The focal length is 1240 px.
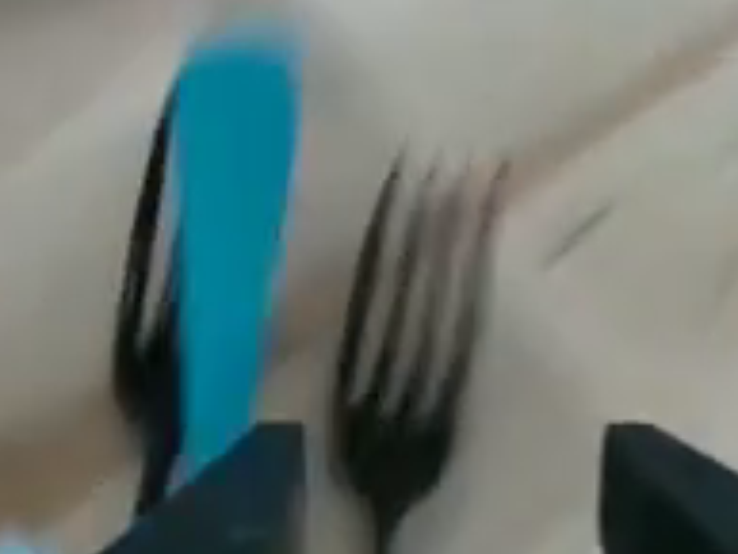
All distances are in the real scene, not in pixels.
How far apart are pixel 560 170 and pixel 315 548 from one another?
8.0 cm

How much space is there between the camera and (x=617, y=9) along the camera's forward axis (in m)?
0.235

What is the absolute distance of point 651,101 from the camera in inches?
9.10

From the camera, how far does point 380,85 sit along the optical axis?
225mm

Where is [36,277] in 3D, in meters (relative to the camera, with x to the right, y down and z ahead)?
(-0.056, 0.000, 0.208)

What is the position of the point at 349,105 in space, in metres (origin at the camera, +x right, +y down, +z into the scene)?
(-0.004, -0.031, 0.223)

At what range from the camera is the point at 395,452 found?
0.205 m

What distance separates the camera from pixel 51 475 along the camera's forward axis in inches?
7.86

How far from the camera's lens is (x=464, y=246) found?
21.8cm

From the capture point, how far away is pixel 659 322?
21.9cm

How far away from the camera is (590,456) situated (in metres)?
0.211

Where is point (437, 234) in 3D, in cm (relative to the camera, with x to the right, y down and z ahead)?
(1.2, -0.7, 21.8)

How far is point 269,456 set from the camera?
0.317ft

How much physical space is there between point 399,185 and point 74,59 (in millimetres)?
62

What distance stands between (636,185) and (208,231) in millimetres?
78

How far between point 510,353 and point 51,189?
8.4cm
